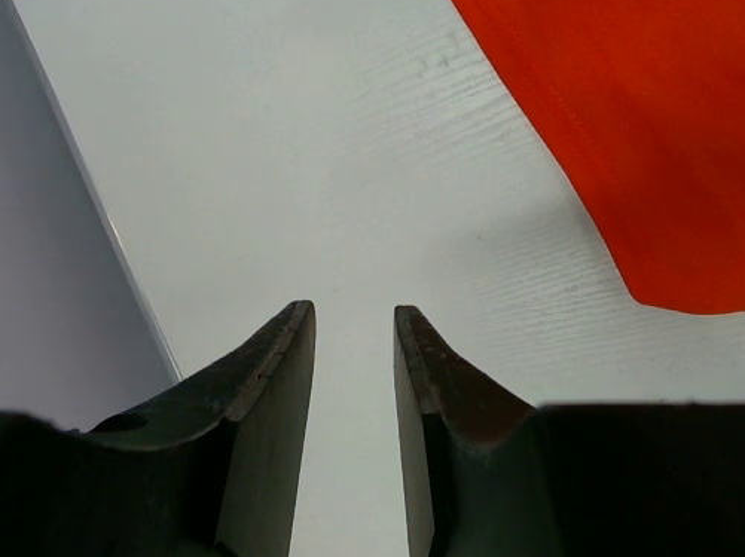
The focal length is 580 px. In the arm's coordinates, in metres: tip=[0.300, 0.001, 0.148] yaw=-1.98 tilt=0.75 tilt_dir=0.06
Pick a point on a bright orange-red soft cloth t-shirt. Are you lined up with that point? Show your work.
Bright orange-red soft cloth t-shirt: pixel (666, 24)
Spot straight below the gripper: (477, 224)
Error right in the image: about 0.071 m
Error up in the image: about 0.084 m
Image right, in the arm's axes = (cos(yaw), sin(yaw)) = (cos(-1.98), sin(-1.98)) = (-0.398, -0.917)
Image up, in the arm's axes = (-sin(yaw), cos(yaw)) = (0.917, -0.398)
Move = error right * image right + error up * image up = 0.071 * (-0.398, -0.917) + 0.084 * (0.917, -0.398) = (0.049, -0.099) m
Target = tip + move = (0.300, 0.001) + (0.049, -0.099) = (0.349, -0.098) m
Distance to move = sqrt(0.049^2 + (-0.099)^2) = 0.110 m
Lined up (within 0.02 m)? 0.110 >= 0.02, so no
